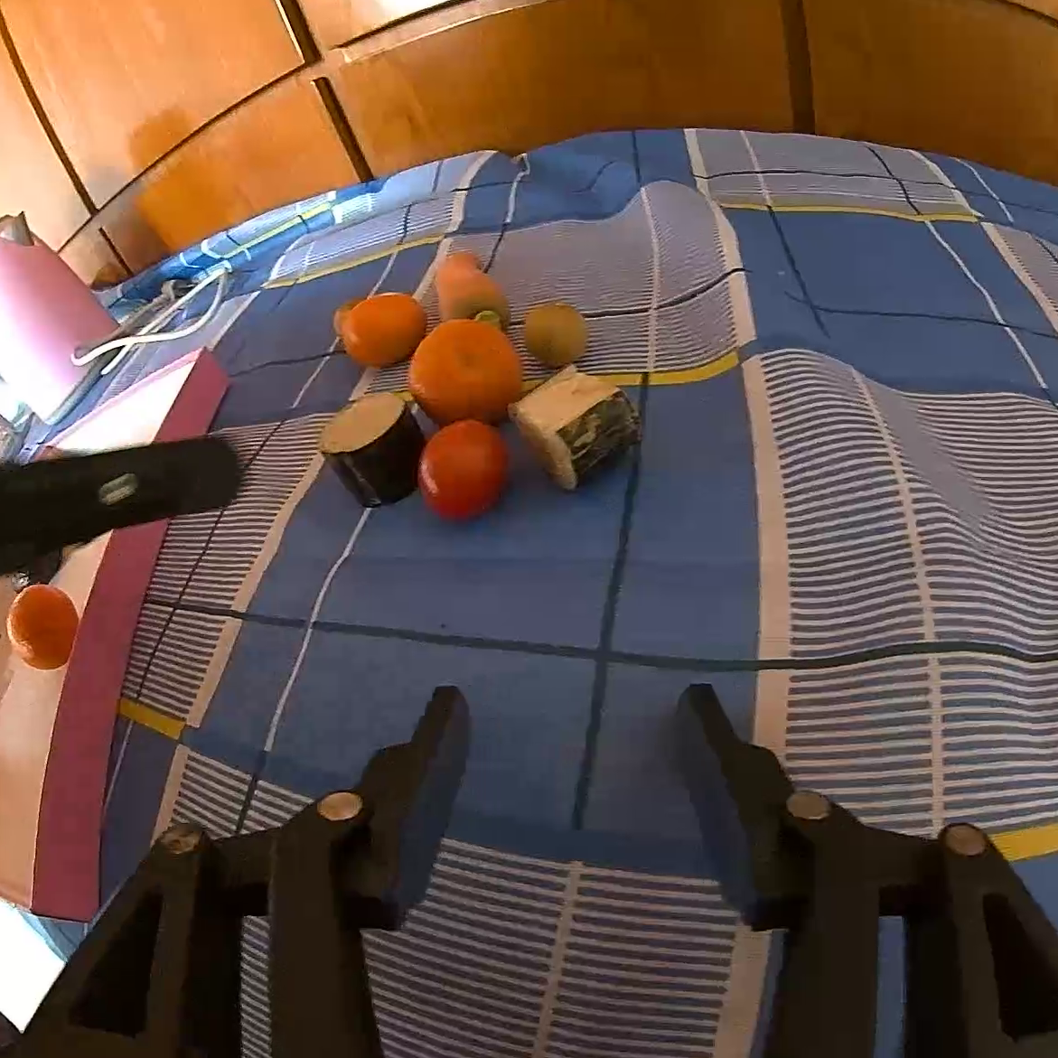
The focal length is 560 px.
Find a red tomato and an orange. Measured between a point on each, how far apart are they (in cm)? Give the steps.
Red tomato: at (465, 461), depth: about 15.8 cm
Orange: at (465, 370), depth: about 17.7 cm
Difference in the image plane: about 3.4 cm
Depth difference = 17.7 - 15.8 = 1.9 cm
Straight-line distance = sqrt(difference in the image plane^2 + depth difference^2) = sqrt(3.4^2 + 1.9^2) = 3.9 cm
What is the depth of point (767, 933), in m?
0.09
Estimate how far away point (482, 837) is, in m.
0.12
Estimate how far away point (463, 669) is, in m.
0.14
